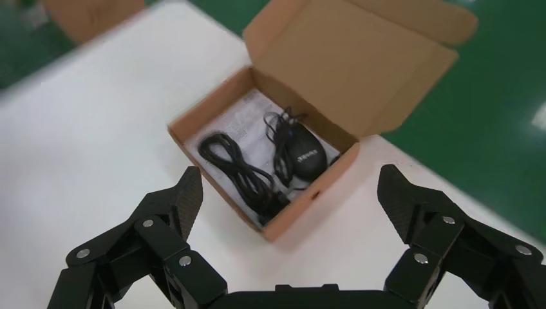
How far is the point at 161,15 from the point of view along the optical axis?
705 millimetres

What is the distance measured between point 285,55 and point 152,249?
1.369 feet

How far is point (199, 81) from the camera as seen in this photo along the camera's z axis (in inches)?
22.37

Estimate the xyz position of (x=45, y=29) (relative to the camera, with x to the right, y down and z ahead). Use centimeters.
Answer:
(-184.8, -103.0, 224.1)

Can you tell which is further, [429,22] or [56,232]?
[56,232]

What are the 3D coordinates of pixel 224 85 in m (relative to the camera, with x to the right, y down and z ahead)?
(-0.084, -0.120, 0.466)

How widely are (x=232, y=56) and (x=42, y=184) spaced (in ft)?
1.482

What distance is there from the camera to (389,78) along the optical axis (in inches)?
15.37

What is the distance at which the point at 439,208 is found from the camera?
0.106m

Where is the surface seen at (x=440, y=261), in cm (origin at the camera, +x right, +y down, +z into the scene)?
(4.6, 2.9, 7.8)

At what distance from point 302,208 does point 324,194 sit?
4.3cm

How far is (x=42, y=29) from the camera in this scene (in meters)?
2.258

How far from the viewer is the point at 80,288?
73mm

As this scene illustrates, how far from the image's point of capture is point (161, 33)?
2.203ft

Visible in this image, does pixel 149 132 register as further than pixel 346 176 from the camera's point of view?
Yes

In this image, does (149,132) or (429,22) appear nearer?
(429,22)

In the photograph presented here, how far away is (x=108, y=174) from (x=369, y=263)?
47.0 centimetres

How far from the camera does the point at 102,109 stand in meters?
0.602

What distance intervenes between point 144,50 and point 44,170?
1.099 feet

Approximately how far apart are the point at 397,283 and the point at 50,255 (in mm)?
586

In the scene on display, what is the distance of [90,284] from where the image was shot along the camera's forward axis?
7.5 centimetres
